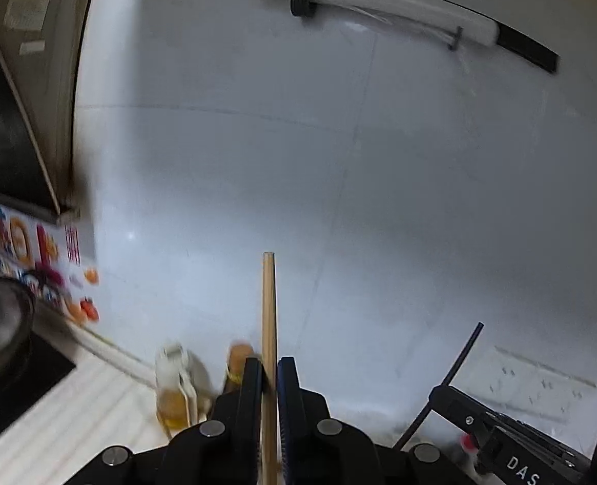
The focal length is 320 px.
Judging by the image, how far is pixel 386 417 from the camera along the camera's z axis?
410mm

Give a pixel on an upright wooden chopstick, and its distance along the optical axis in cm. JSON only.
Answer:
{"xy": [269, 305], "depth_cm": 12.7}

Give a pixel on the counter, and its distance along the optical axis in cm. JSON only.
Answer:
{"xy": [100, 428], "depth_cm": 41.2}

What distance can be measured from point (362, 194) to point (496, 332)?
0.834 ft

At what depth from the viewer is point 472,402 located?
15.1 cm

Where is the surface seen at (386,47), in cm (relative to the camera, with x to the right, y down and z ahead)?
(9.7, -20.9, 27.9)

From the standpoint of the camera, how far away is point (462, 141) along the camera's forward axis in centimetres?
29.1

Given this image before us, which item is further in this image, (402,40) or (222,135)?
(222,135)

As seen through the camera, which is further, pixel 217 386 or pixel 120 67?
pixel 217 386

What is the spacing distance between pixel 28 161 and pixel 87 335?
42.6cm

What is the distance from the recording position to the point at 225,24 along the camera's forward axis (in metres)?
0.307

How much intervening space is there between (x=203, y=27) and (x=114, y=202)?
0.296m

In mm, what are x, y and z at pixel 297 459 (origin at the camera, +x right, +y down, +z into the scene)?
(1, 51, 62)

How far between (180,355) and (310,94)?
40.5cm

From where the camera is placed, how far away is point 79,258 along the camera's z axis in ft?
1.643

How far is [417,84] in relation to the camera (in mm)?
284

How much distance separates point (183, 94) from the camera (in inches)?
13.73

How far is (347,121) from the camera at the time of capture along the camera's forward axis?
0.317 meters
